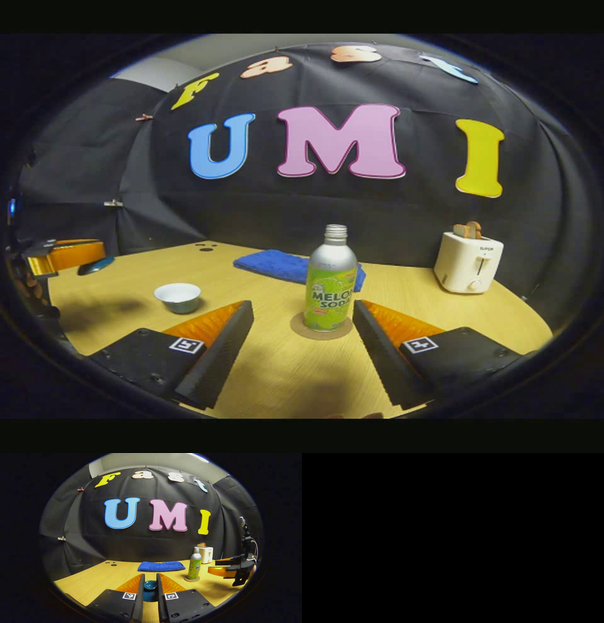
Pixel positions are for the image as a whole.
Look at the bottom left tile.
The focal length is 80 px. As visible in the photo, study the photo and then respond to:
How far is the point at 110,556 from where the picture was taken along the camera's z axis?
0.668 m

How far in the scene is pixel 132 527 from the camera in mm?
627

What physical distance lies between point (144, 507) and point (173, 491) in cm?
39.3

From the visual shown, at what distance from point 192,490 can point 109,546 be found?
1.184 metres

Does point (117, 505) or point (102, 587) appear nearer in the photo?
point (102, 587)

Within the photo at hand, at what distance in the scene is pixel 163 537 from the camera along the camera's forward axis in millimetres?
683

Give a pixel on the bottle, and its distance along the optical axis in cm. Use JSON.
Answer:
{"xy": [195, 566], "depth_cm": 32.4}

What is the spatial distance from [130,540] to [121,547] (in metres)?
0.124

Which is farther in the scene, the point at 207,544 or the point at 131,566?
the point at 207,544

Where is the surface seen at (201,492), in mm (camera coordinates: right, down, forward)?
(690, -759, 692)

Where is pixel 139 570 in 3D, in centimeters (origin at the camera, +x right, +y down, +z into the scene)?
(-9.5, 25.5, 51.3)

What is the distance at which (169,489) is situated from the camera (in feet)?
2.075

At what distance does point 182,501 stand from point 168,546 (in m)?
0.552

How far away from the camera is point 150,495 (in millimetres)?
609

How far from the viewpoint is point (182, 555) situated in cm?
73.6

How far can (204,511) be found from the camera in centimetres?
68.7

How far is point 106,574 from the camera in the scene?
0.377 metres

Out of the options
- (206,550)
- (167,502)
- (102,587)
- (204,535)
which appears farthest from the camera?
(204,535)

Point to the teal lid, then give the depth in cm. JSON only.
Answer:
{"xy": [150, 585], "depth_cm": 10.4}
